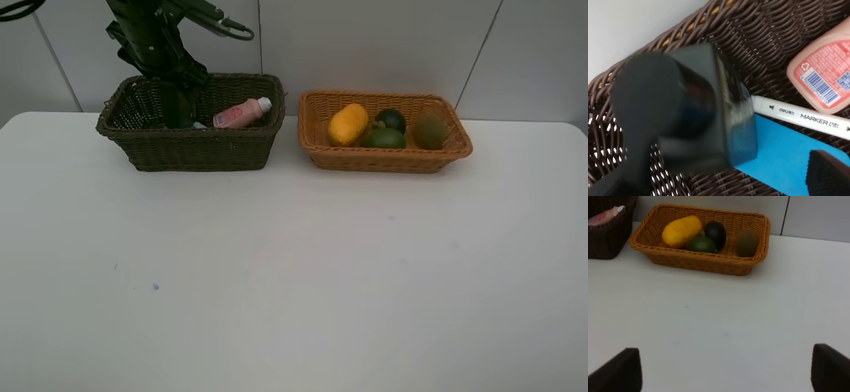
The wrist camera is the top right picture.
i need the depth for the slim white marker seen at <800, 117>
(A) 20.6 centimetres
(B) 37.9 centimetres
(A)
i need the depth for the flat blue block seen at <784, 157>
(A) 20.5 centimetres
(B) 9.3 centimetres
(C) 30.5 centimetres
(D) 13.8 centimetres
(A)
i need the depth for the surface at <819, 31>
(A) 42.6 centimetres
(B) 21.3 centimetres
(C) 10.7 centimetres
(B)
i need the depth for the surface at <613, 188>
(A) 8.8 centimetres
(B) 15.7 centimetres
(A)
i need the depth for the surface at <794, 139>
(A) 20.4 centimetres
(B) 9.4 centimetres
(A)
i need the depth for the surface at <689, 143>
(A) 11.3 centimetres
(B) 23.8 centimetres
(A)
